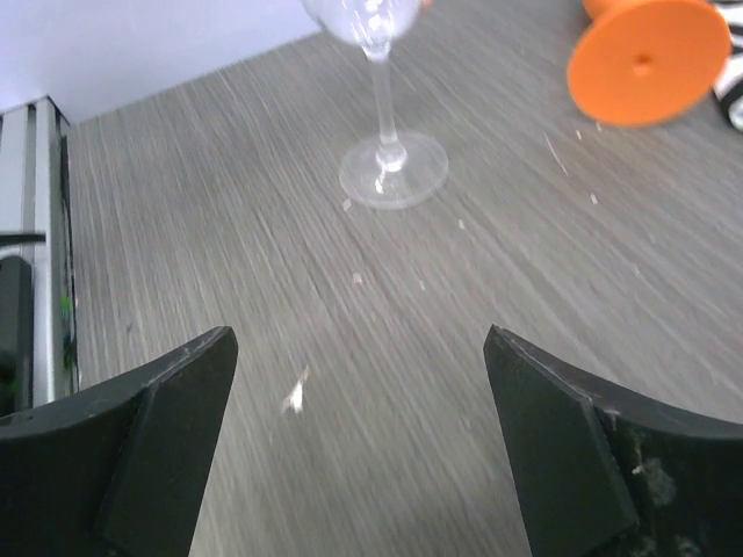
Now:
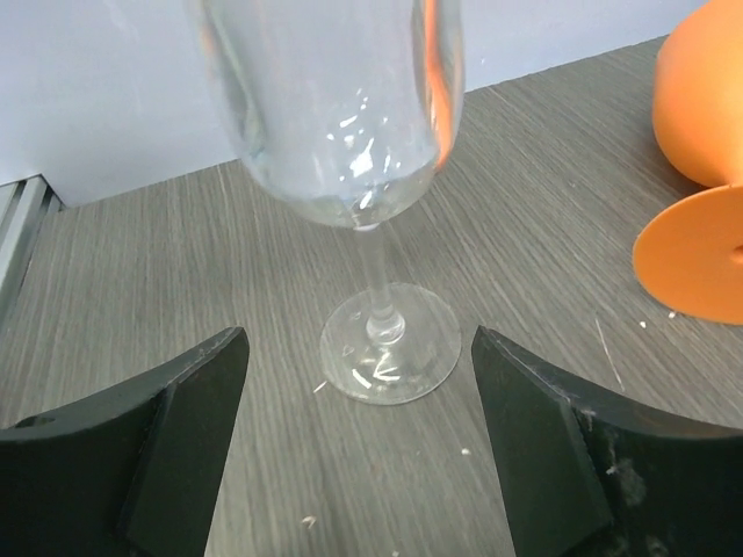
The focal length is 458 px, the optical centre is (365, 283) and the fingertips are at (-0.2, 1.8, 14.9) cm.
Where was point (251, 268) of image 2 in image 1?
[270, 139]
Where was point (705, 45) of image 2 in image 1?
out of view
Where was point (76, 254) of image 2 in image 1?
[109, 150]
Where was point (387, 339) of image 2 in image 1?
[393, 164]
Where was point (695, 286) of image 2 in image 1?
[612, 97]
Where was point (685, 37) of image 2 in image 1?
out of view
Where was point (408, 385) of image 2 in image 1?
[414, 194]
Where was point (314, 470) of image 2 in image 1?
[355, 253]
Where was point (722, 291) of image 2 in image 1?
[630, 98]
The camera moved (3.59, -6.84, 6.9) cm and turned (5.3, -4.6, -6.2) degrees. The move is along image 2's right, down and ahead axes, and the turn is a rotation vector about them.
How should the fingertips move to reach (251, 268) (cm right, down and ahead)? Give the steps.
Same point in image 1: (270, 139)
Lens distortion: small
Corrected for the turn = (270, 139) rotated by (-5.3, 4.6, 6.2) degrees = (323, 179)
Parallax in y = 179 - 268 = -89 px
Pixels from centre = 179 - 283 = -104 px
Depth = (focal length * move down - pixels from centre * move ahead) / parallax = (458 * (-6.84) - (-104) * 6.9) / (-89) = (-3132.72 - (-717.6)) / (-89) = -2415.12 / (-89) = 27.1 cm
Right of the camera = (x - centre x) * depth / focal length = (251 - 365) * 27.1 / 458 = -6.7 cm
Down from the camera = (y - centre y) * depth / focal length = (268 - 283) * 27.1 / 458 = -0.9 cm
Offset = (right, down, depth) - fingertips = (-6.7, -0.9, 27.1) - (-0.2, 1.8, 14.9) = (-6.5, -2.7, 12.2) cm
Between the fingers? no
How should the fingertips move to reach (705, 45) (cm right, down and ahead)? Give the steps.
Same point in image 1: out of view, so can't triangulate
Depth by eye: about 23.2 cm
Right of the camera: about 17.5 cm
Down from the camera: about -12.2 cm
Offset = (right, down, depth) - fingertips = (17.5, -12.2, 23.2) - (-0.2, 1.8, 14.9) = (17.7, -14.0, 8.3) cm
Between the fingers? no
